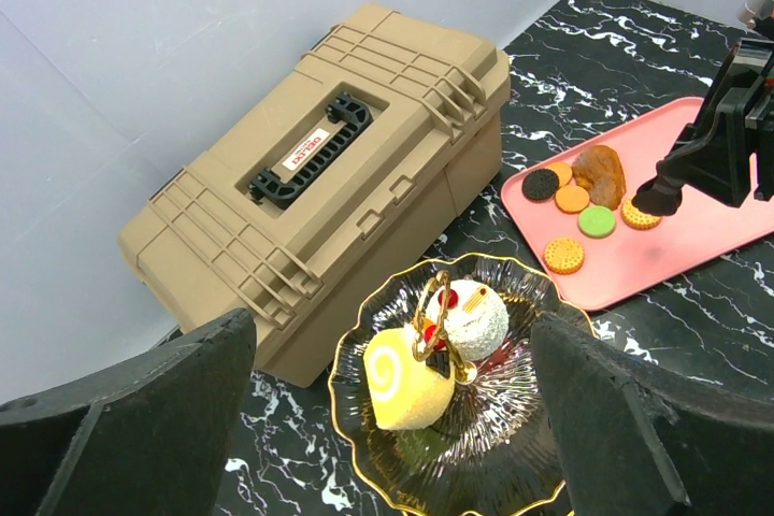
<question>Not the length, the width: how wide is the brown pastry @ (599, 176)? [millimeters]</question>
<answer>54 mm</answer>
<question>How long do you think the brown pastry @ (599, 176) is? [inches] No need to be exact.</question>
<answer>3 in</answer>
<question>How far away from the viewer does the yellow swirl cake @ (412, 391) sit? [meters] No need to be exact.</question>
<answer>0.26 m</answer>
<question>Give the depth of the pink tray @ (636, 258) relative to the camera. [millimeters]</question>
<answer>549 mm</answer>
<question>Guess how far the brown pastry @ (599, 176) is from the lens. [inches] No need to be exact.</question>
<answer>23 in</answer>
